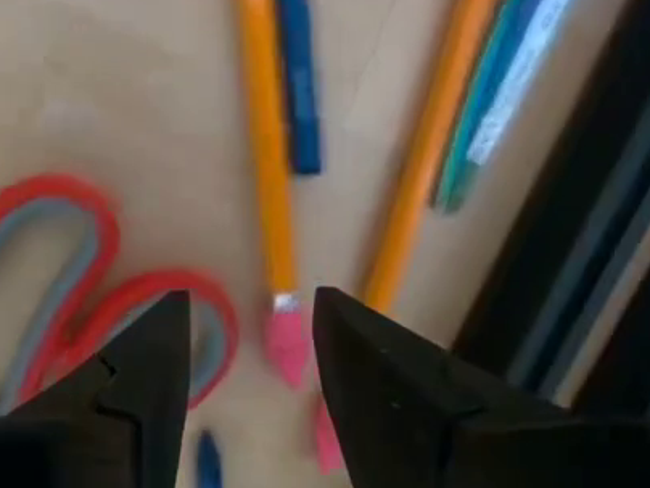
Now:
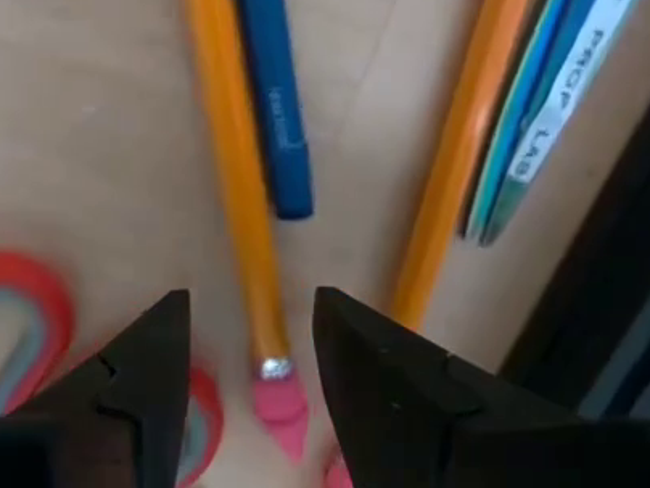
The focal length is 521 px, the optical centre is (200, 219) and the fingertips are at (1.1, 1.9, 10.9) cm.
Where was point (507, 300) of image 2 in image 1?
[468, 262]
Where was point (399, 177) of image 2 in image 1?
[387, 152]
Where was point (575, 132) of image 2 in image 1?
[516, 127]
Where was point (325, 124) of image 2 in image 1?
[334, 109]
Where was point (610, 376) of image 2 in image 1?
[548, 317]
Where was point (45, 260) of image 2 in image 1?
[103, 184]
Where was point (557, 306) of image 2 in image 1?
[506, 269]
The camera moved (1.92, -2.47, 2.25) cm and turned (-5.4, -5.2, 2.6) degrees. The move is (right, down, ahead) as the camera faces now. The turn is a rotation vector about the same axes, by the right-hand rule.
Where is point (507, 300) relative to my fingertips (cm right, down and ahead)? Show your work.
Same point in image 1: (468, 262)
Lens distortion: small
With the camera's turn undone = (468, 262) rotated by (5.4, 5.2, -2.6) degrees = (531, 200)
Disparity in y = 200 - 300 = -100 px
Pixels from centre = 200 - 219 = -19 px
Depth = (focal length * move down - pixels from centre * move ahead) / disparity = (521 * (-2.47) - (-19) * 2.25) / (-100) = (-1286.87 - (-42.75)) / (-100) = -1244.12 / (-100) = 12.4 cm
Right of the camera = (x - centre x) * depth / focal length = (507 - 200) * 12.4 / 521 = 7.3 cm
Down from the camera = (y - centre y) * depth / focal length = (300 - 219) * 12.4 / 521 = 1.9 cm
From the fingertips = (right, down, depth) - fingertips = (7.3, 1.9, 12.4) - (1.1, 1.9, 10.9) = (6.2, 0.0, 1.5) cm
Between the fingers? no
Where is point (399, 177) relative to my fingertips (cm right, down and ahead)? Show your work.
Same point in image 1: (387, 152)
Lens distortion: small
With the camera's turn undone = (387, 152) rotated by (5.4, 5.2, -2.6) degrees = (442, 88)
Disparity in y = 88 - 177 = -89 px
Pixels from centre = 88 - 219 = -131 px
Depth = (focal length * move down - pixels from centre * move ahead) / disparity = (521 * (-2.47) - (-131) * 2.25) / (-89) = (-1286.87 - (-294.75)) / (-89) = -992.12 / (-89) = 11.1 cm
Right of the camera = (x - centre x) * depth / focal length = (399 - 200) * 11.1 / 521 = 4.2 cm
Down from the camera = (y - centre y) * depth / focal length = (177 - 219) * 11.1 / 521 = -0.9 cm
From the fingertips = (right, down, depth) - fingertips = (4.2, -0.9, 11.1) - (1.1, 1.9, 10.9) = (3.1, -2.8, 0.2) cm
Between the fingers? no
